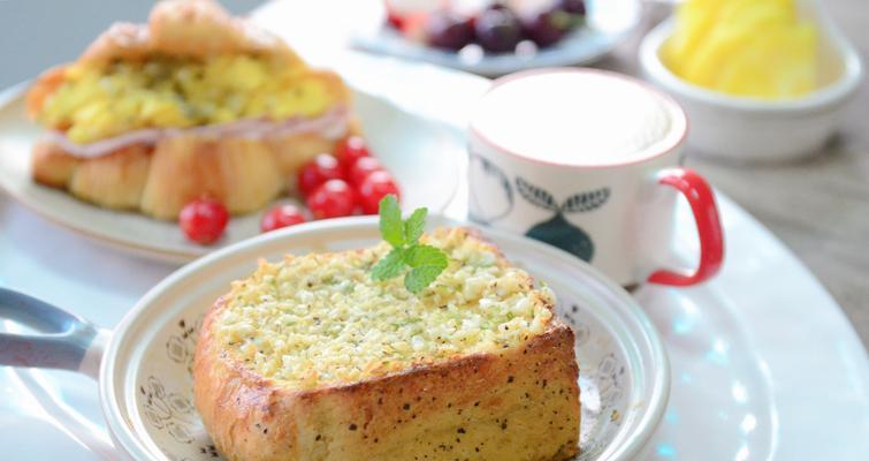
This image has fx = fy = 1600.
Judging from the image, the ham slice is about 13 cm long.
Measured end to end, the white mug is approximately 10 cm.
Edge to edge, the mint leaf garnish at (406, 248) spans 2 cm.
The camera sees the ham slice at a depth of 68 cm.
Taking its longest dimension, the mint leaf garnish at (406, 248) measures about 3 cm.
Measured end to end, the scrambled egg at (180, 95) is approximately 12 cm.
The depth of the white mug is 57 cm.
